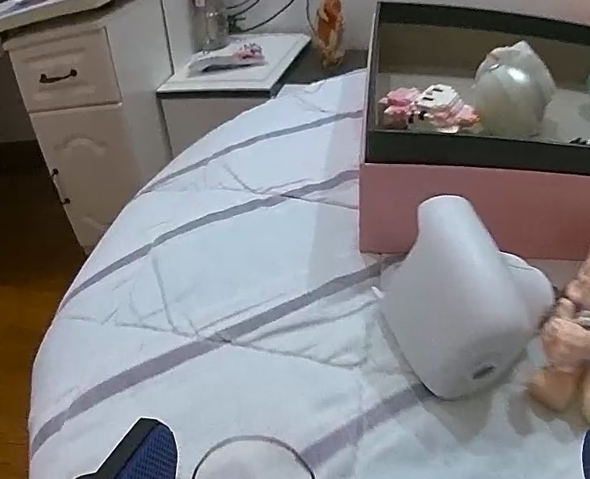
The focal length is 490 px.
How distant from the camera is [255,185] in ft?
0.876

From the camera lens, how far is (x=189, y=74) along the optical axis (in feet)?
3.874

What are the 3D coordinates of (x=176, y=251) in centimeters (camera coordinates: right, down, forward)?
(-5.6, 0.5, 22.9)

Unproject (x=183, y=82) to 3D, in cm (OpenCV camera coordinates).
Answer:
(-28.5, -38.8, 116.4)

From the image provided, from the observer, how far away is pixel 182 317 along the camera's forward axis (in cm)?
19.7

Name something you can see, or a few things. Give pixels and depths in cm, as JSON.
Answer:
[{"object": "white rounded gadget", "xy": [458, 298], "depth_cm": 14.3}]

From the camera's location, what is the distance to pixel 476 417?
151mm

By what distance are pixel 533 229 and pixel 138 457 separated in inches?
7.12

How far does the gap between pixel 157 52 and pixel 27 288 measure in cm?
76.6

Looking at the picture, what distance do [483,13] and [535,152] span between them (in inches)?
9.23

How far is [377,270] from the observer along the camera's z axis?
211 millimetres

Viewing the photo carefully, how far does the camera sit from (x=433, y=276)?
15.2cm

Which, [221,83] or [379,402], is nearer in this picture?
[379,402]

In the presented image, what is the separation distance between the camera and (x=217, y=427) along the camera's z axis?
0.157 metres

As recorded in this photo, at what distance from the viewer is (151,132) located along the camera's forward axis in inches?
46.22

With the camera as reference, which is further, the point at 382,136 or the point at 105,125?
the point at 105,125

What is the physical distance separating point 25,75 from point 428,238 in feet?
3.820

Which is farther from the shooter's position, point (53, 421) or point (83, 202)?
point (83, 202)
